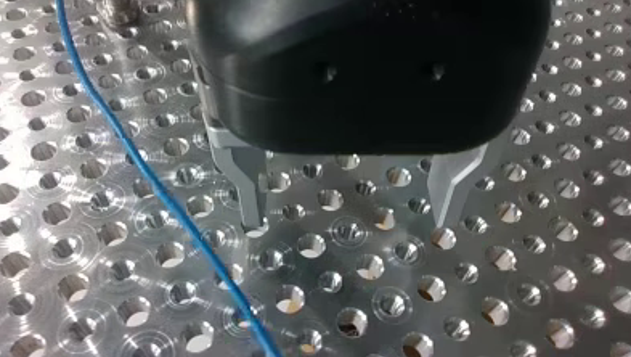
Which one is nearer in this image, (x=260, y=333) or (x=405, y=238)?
(x=260, y=333)

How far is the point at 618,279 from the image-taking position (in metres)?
0.162

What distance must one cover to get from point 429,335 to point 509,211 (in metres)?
0.059

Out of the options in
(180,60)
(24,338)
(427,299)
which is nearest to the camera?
(24,338)

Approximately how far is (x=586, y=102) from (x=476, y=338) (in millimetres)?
128

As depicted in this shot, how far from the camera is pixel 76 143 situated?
177mm

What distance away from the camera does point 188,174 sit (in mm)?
173

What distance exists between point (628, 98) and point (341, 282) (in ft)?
0.530

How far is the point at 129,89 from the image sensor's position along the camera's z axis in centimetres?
19.6

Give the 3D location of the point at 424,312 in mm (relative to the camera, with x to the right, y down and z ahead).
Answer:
(33, 41, 149)

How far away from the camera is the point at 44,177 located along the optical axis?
0.549 ft

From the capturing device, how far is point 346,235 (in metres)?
0.163

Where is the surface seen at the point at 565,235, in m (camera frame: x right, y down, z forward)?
(0.088, 0.020, 0.172)

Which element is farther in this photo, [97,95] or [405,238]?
[97,95]

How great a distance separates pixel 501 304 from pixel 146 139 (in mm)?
135

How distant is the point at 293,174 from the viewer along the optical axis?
17.7 cm

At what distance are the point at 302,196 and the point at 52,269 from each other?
0.082 meters

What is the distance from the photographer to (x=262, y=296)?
0.148m

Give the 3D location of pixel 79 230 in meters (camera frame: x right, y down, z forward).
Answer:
(-0.075, 0.017, 0.156)

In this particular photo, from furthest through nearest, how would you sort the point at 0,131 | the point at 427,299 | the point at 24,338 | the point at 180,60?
the point at 180,60 > the point at 0,131 > the point at 427,299 > the point at 24,338

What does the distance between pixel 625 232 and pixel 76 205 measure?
0.190 m

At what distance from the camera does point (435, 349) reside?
142 mm

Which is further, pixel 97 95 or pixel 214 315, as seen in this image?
pixel 97 95
